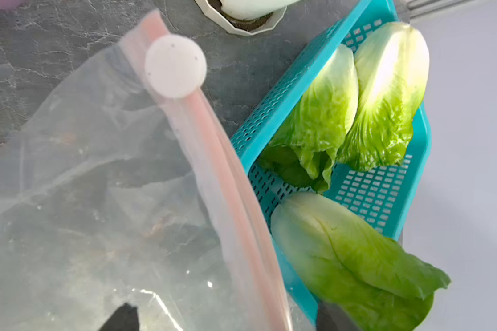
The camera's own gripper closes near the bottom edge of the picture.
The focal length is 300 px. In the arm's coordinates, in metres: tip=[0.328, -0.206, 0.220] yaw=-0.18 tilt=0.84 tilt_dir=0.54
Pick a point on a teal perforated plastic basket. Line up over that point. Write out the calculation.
Teal perforated plastic basket: at (377, 194)
Where the gripper would land: (67, 227)
Error right in the image ≈ 0.400 m
Error up in the image ≈ 0.008 m
Image right, in the arm's axes = (cos(yaw), sin(yaw)) = (cos(-0.18), sin(-0.18)) = (0.984, -0.179)
Image up, in the arm's axes = (-sin(yaw), cos(yaw)) = (0.179, 0.984)
Move = error right × image right + error up × image up = 0.400 × (0.984, -0.179) + 0.008 × (0.179, 0.984) = (0.395, -0.064) m
New position = tip + move = (0.328, -0.206) + (0.395, -0.064) = (0.723, -0.270) m
Distance to move = √(0.395² + (-0.064)²) = 0.400 m
Lined up to begin with (within 0.02 m)? 0.400 ≥ 0.02, so no
